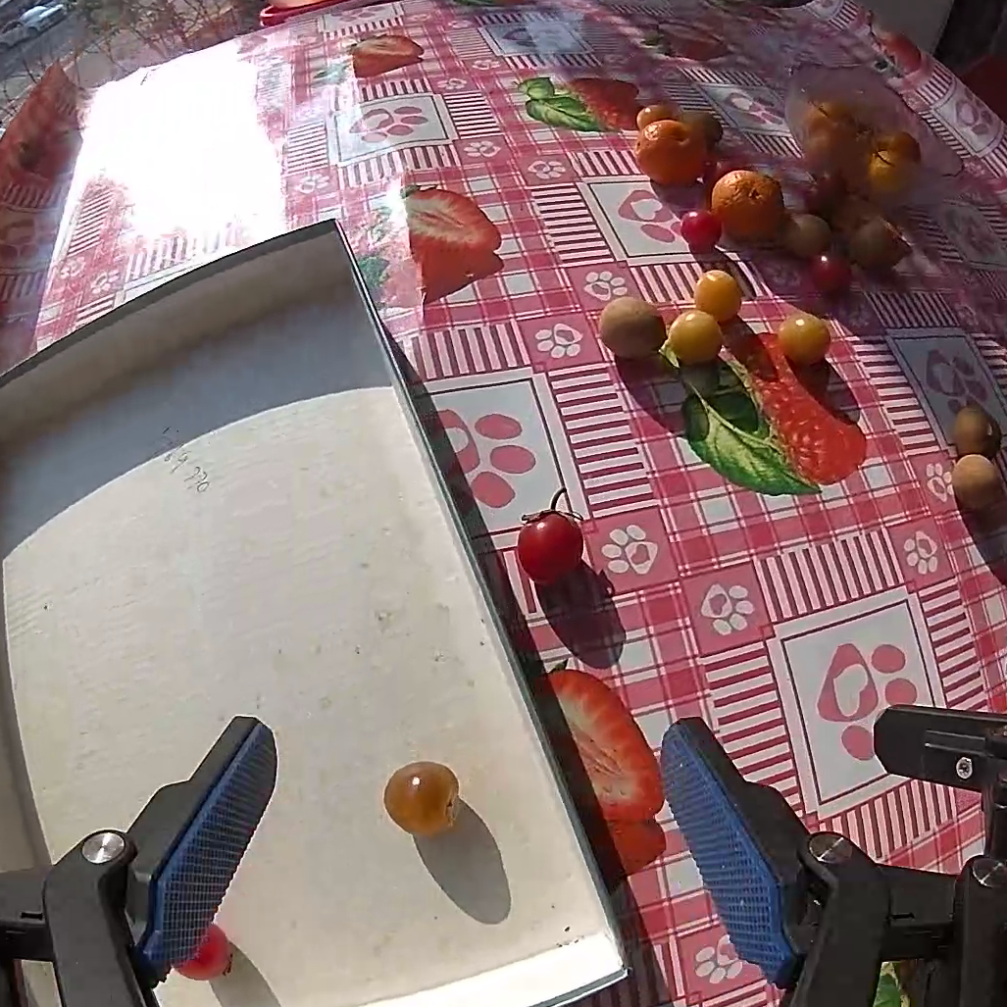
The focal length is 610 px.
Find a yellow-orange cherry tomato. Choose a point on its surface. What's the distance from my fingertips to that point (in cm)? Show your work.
Where the fingertips would meet: pixel (466, 720), depth ≈ 13.1 cm
Yellow-orange cherry tomato: pixel (421, 797), depth ≈ 16.6 cm
Ahead = object depth - fingertip depth = 16.6 - 13.1 = 3.5 cm
Right of the fingertips ≈ -1.3 cm
Down from the fingertips ≈ 3.3 cm
Straight-line distance = sqrt(ahead^2 + right^2 + down^2) = sqrt(3.5^2 + (-1.3)^2 + 3.3^2) = 5.0 cm
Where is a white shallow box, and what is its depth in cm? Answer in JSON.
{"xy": [264, 521], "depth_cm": 21.3}
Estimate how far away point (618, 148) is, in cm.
28.0
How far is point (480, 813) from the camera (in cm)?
18.1
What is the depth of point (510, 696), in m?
0.192
